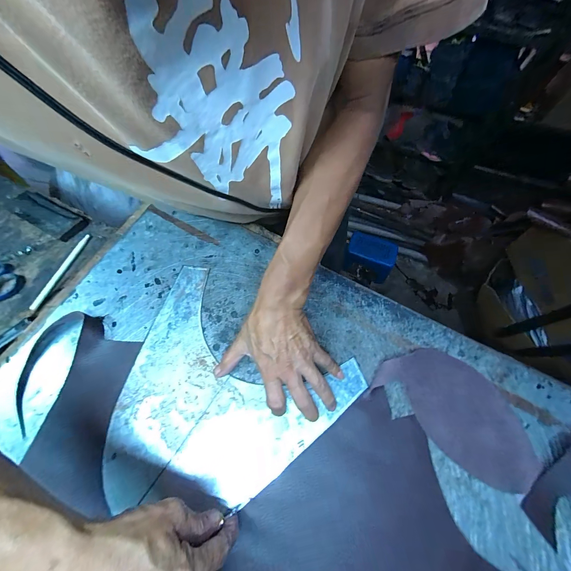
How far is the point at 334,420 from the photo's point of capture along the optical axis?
0.331m

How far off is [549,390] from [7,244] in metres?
0.860

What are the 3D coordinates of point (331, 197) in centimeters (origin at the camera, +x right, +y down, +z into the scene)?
(4.9, -9.3, 27.9)

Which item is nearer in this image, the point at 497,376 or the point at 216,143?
the point at 216,143

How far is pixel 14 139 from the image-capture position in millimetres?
180

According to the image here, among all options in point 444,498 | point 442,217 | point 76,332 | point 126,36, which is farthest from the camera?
point 442,217

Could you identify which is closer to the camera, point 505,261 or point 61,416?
point 61,416

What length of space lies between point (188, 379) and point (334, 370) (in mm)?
190

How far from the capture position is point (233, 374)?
351 millimetres

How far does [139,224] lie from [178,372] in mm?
253

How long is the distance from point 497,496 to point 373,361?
0.190 m

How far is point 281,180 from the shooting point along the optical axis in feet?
0.888

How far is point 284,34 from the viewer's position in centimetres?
16.2

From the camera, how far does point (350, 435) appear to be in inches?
13.01

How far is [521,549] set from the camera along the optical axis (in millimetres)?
279

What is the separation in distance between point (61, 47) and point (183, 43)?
60 millimetres

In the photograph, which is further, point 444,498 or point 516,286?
point 516,286

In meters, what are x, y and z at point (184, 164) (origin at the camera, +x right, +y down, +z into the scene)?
(-0.085, -0.101, 0.221)

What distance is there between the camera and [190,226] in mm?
441

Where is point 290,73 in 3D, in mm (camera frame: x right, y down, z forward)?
(3, -145, 180)

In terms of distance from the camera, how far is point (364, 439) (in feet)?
1.081

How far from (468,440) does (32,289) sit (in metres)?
0.658

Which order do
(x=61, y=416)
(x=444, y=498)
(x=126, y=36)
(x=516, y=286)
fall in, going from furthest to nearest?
(x=516, y=286), (x=61, y=416), (x=444, y=498), (x=126, y=36)
